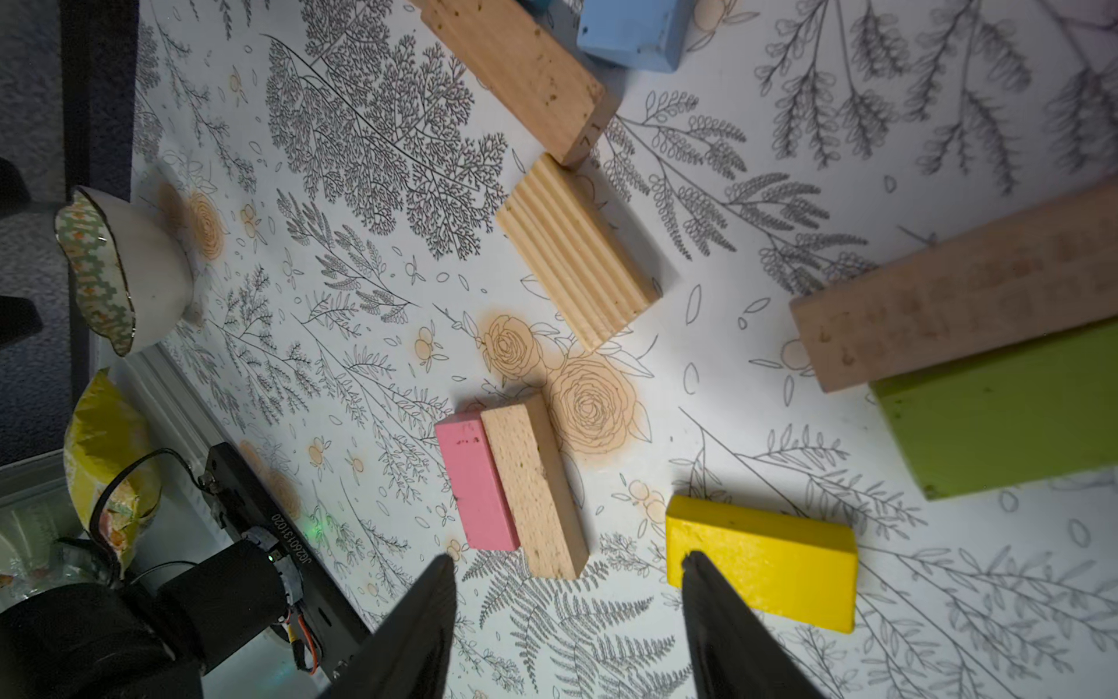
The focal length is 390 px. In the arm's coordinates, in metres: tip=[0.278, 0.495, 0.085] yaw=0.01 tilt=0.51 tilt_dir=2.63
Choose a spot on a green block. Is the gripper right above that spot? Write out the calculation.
Green block: at (999, 418)
Spot straight below the gripper: (643, 452)
Gap right in the image ≈ 0.092 m
Gap up in the image ≈ 0.035 m
Image right, in the arm's axes = (cos(yaw), sin(yaw)) = (cos(0.01), sin(0.01)) = (1.000, 0.010)
Image up, in the arm's axes = (-sin(yaw), cos(yaw)) = (-0.010, 1.000)
Move = gap right × image right + gap up × image up = 0.092 × (1.000, 0.010) + 0.035 × (-0.010, 1.000) = (0.092, 0.036) m
Goal = tip + move = (0.278, 0.495) + (0.092, 0.036) = (0.370, 0.531) m
Distance to move = √(0.092² + 0.036²) = 0.099 m
Lined up (within 0.02 m)? 0.099 ≥ 0.02, so no
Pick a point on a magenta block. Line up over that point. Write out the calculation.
Magenta block: at (463, 445)
Spot straight below the gripper: (643, 452)
Gap right in the image ≈ -0.079 m
Gap up in the image ≈ -0.008 m
Image right, in the arm's axes = (cos(yaw), sin(yaw)) = (cos(0.01), sin(0.01)) = (1.000, 0.010)
Image up, in the arm's axes = (-sin(yaw), cos(yaw)) = (-0.010, 1.000)
Move = gap right × image right + gap up × image up = -0.079 × (1.000, 0.010) + (-0.008) × (-0.010, 1.000) = (-0.079, -0.009) m
Goal = tip + move = (0.278, 0.495) + (-0.079, -0.009) = (0.199, 0.486) m
Distance to move = √((-0.079)² + (-0.009)²) = 0.080 m
Lined up before the move (within 0.02 m)? 0.080 ≥ 0.02, so no
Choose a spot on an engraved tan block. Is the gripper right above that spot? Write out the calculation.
Engraved tan block: at (556, 229)
Spot straight below the gripper: (643, 452)
Gap right in the image ≈ -0.030 m
Gap up in the image ≈ 0.079 m
Image right, in the arm's axes = (cos(yaw), sin(yaw)) = (cos(0.01), sin(0.01)) = (1.000, 0.010)
Image up, in the arm's axes = (-sin(yaw), cos(yaw)) = (-0.010, 1.000)
Move = gap right × image right + gap up × image up = -0.030 × (1.000, 0.010) + 0.079 × (-0.010, 1.000) = (-0.031, 0.079) m
Goal = tip + move = (0.278, 0.495) + (-0.031, 0.079) = (0.247, 0.574) m
Distance to move = √((-0.031)² + 0.079²) = 0.085 m
Lined up (within 0.02 m)? 0.085 ≥ 0.02, so no
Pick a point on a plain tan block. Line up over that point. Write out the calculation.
Plain tan block: at (518, 428)
Spot straight below the gripper: (643, 452)
Gap right in the image ≈ -0.049 m
Gap up in the image ≈ 0.005 m
Image right, in the arm's axes = (cos(yaw), sin(yaw)) = (cos(0.01), sin(0.01)) = (1.000, 0.010)
Image up, in the arm's axes = (-sin(yaw), cos(yaw)) = (-0.010, 1.000)
Move = gap right × image right + gap up × image up = -0.049 × (1.000, 0.010) + 0.005 × (-0.010, 1.000) = (-0.049, 0.005) m
Goal = tip + move = (0.278, 0.495) + (-0.049, 0.005) = (0.229, 0.500) m
Distance to move = √((-0.049)² + 0.005²) = 0.049 m
Lined up before the move (within 0.02 m)? 0.049 ≥ 0.02, so no
